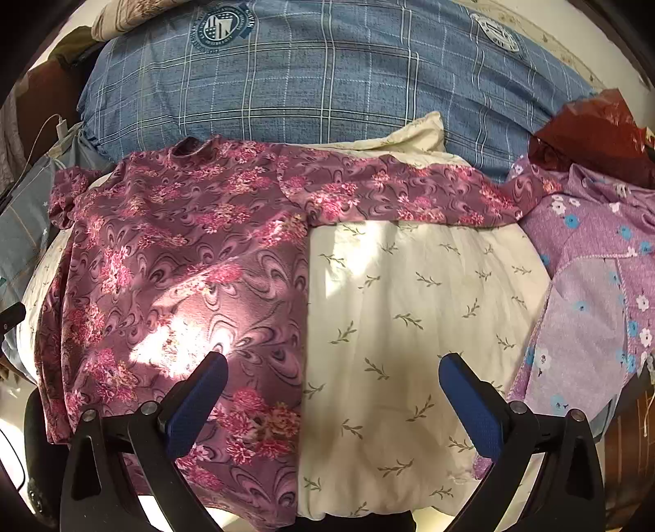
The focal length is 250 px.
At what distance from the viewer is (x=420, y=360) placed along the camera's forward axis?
0.185 meters

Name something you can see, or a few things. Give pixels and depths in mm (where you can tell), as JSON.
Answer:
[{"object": "dark red bag", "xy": [594, 131]}, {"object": "big blue plaid pillow", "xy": [328, 78], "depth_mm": 371}, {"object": "lilac flowered garment", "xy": [594, 266]}, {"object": "bare sheet", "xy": [409, 311], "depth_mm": 210}]

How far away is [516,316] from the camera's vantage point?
0.207m

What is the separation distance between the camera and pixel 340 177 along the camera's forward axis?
12.75 inches

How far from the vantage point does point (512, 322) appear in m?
0.203

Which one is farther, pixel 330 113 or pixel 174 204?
pixel 330 113

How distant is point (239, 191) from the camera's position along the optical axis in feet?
1.005

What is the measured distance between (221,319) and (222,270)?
42 mm

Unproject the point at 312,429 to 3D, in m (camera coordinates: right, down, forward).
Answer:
(-0.012, 0.109, 0.159)

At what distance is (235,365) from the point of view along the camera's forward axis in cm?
16.5

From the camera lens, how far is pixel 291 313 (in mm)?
193

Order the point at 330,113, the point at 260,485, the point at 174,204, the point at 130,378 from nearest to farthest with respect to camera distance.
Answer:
the point at 260,485, the point at 130,378, the point at 174,204, the point at 330,113

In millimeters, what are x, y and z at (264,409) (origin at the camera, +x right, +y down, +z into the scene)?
(-45, 91, 154)

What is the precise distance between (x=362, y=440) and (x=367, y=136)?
0.477 meters

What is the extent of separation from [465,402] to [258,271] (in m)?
0.170

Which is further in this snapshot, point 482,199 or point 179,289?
point 482,199

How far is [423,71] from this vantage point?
33.8 cm

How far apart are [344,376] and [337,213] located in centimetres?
17.1
